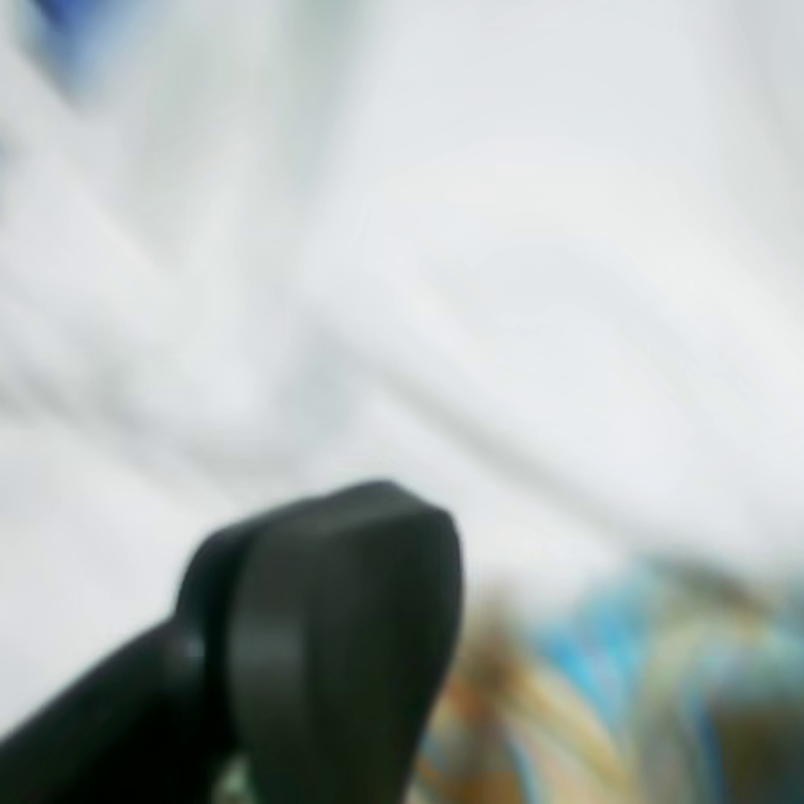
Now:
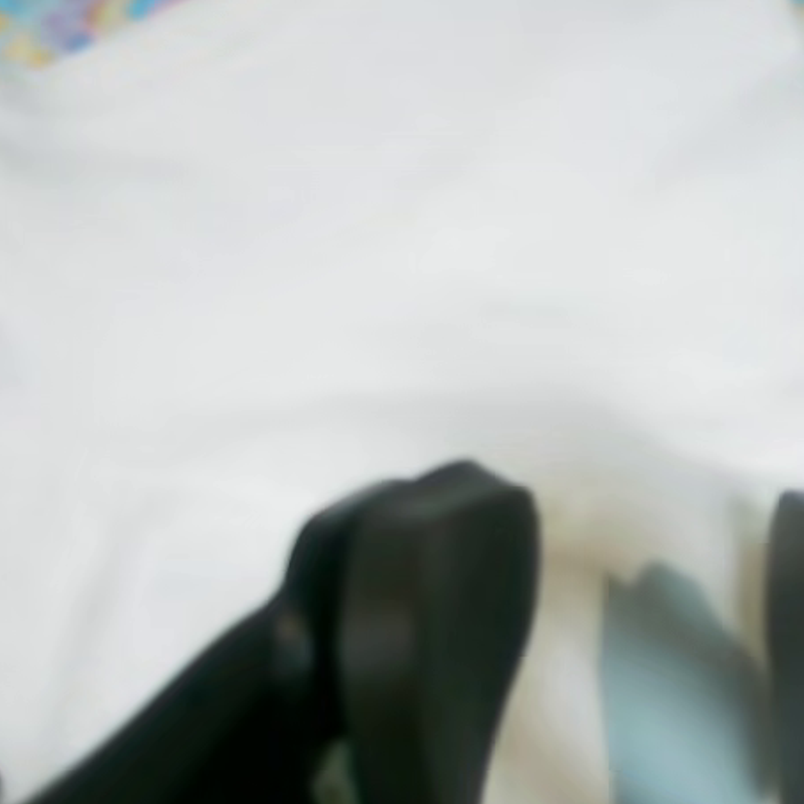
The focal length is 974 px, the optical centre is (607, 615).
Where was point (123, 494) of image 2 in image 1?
out of view
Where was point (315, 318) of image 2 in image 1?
out of view
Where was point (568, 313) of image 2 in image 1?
out of view
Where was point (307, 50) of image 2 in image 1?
out of view
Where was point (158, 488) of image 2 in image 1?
out of view
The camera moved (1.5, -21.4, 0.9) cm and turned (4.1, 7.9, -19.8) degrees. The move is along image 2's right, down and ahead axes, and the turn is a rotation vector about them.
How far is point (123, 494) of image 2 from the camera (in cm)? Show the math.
Same point in image 1: out of view, so can't triangulate
Depth by eye ≈ 19.8 cm
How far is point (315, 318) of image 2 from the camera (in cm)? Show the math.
Same point in image 1: out of view, so can't triangulate
Depth by eye ≈ 19.4 cm
